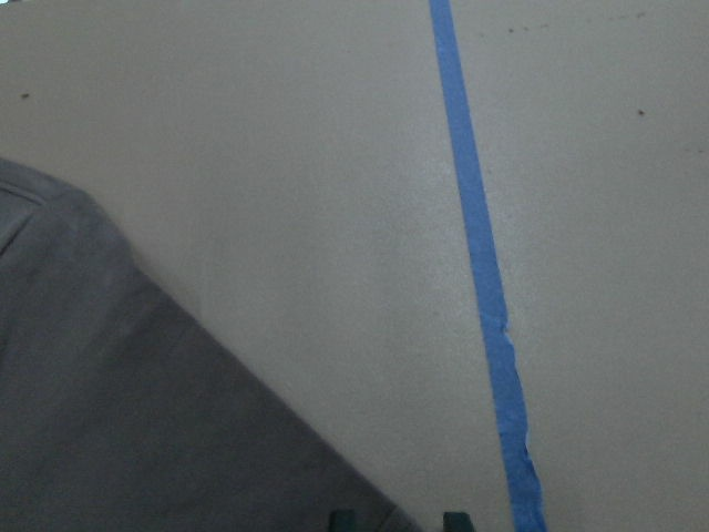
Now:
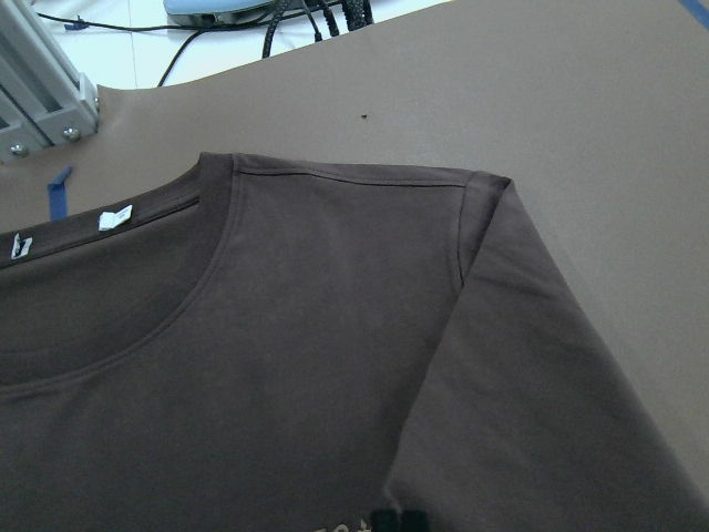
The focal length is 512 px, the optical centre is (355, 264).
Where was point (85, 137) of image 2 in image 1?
out of view
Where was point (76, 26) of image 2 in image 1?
out of view
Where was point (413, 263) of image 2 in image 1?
out of view
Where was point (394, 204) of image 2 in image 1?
out of view
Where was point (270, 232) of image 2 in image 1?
out of view
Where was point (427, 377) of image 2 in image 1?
out of view
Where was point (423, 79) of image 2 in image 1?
[113, 63]
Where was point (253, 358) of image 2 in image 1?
out of view
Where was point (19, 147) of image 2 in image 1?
out of view
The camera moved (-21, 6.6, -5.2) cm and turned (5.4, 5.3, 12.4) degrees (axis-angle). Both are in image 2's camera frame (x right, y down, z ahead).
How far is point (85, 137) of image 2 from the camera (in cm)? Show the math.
Match in image 1: out of view, so can't triangulate
Depth by eye: about 31.9 cm
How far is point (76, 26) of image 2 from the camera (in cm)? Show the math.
Match in image 1: out of view, so can't triangulate
Depth by eye: about 57.5 cm
